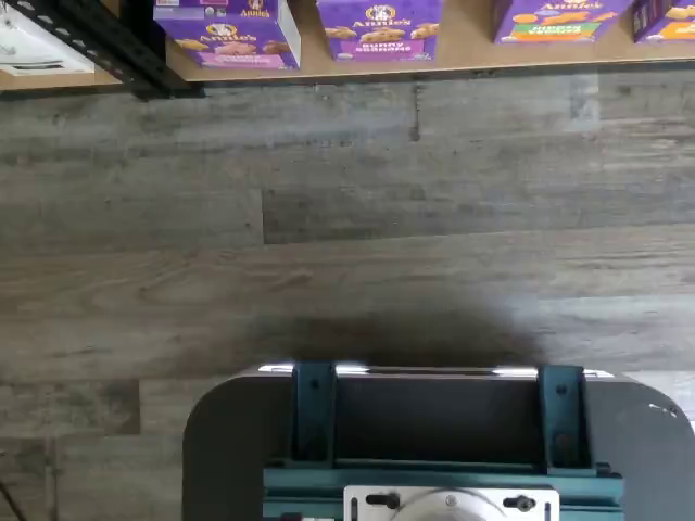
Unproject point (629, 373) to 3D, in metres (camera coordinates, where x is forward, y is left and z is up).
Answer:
(0.948, -0.392, -0.146)

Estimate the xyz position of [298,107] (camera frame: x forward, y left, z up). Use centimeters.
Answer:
(98.8, 8.9, 24.8)

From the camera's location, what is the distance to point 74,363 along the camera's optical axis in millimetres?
1005

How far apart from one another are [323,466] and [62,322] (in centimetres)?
60.0

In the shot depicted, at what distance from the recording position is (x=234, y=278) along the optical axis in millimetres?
991

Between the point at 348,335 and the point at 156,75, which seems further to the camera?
the point at 348,335

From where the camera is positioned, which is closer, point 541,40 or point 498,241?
point 541,40

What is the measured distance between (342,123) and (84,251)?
44.0 centimetres

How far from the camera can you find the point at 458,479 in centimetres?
57.4

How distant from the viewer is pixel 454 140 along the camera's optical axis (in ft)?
3.19

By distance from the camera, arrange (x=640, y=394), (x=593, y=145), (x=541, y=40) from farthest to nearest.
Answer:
(x=593, y=145)
(x=541, y=40)
(x=640, y=394)

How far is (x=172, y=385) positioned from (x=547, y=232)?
0.60m

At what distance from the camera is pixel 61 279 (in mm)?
1008

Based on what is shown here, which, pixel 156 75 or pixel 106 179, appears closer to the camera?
pixel 156 75

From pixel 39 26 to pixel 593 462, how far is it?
73.3 cm

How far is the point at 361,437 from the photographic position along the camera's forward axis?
641 mm

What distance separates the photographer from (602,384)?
63.8 cm

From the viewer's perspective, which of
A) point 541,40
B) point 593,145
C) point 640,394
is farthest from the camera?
point 593,145

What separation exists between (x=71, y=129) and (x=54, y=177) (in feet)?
0.25

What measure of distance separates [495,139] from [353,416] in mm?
512

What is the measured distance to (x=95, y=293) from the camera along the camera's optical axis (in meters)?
1.00

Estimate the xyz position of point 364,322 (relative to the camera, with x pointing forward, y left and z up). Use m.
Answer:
(0.976, -0.011, -0.076)

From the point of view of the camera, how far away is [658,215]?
95.0cm
